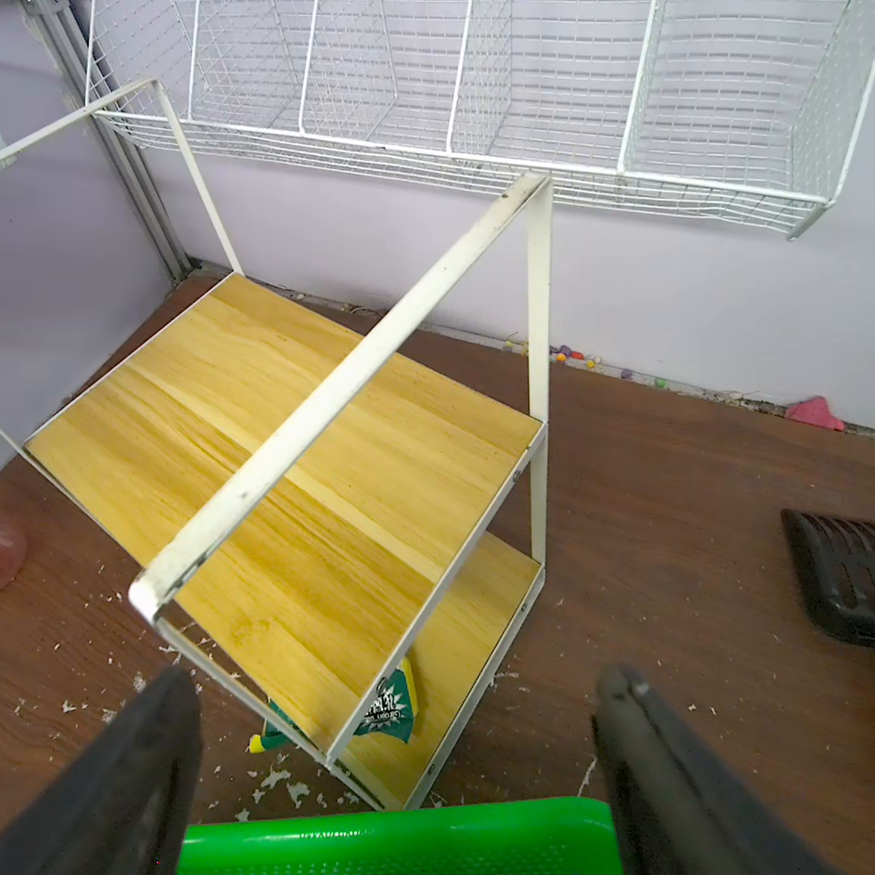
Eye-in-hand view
Prompt: Tell me how far the end effector's fingertips are from the green basket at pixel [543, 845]. Give it in cm. Number only.
Response: 29.8

